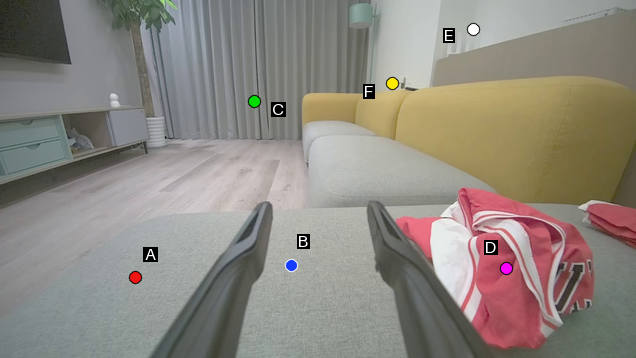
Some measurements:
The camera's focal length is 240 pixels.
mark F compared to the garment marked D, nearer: garment marked D
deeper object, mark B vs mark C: mark C
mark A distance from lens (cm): 29
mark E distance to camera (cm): 166
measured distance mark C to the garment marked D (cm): 374
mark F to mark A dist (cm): 276
